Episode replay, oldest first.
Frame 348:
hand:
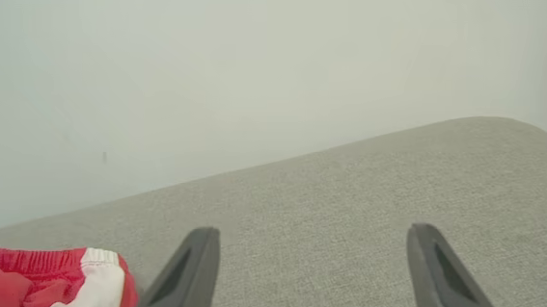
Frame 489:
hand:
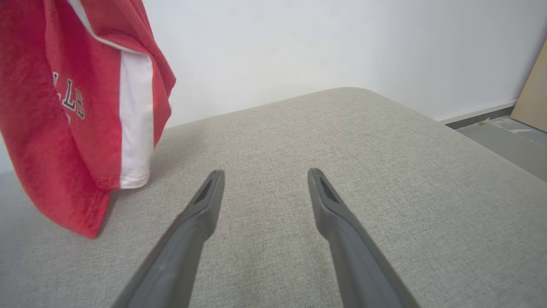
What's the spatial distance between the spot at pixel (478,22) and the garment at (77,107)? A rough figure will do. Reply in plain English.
My estimate is 38 in.
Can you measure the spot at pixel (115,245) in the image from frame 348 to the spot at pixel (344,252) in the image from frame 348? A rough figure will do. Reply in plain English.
About 7 in apart.
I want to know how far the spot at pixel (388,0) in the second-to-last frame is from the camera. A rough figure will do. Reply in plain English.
That's 24 in.
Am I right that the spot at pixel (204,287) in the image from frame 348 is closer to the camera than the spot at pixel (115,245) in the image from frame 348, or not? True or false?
True.
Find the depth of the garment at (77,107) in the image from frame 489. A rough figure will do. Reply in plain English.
Its depth is about 8 in.
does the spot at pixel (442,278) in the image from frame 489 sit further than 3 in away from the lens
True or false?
True.
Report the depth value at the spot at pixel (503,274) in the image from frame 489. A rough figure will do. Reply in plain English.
About 6 in.
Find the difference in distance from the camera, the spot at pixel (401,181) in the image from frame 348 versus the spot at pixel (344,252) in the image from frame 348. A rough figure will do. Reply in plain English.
By about 3 in.
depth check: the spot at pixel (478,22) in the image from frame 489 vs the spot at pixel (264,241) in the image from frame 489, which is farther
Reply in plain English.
The spot at pixel (478,22) in the image from frame 489 is more distant.
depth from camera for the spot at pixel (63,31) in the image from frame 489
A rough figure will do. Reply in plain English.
I'd estimate 7 in.
